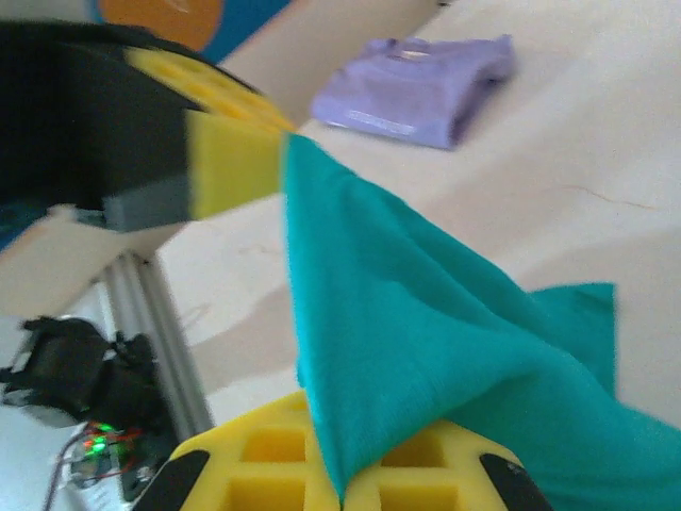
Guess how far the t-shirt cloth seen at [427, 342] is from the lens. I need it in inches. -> It's roughly 3.2 inches from the lens.
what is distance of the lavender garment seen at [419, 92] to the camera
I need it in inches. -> Roughly 20.0 inches from the viewpoint.
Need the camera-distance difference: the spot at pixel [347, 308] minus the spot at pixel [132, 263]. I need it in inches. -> Estimated -23.0 inches.
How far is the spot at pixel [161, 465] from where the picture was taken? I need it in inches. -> About 15.9 inches.
